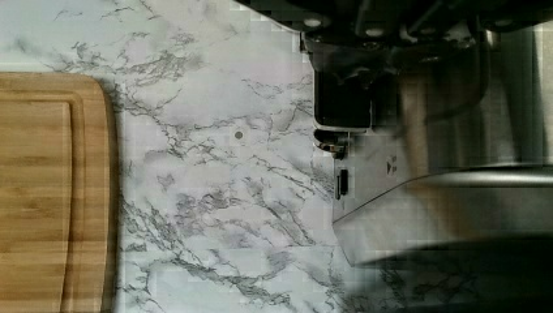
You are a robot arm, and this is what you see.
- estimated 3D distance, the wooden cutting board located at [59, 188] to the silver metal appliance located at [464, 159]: 26 cm
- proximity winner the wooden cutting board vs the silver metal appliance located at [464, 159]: the silver metal appliance
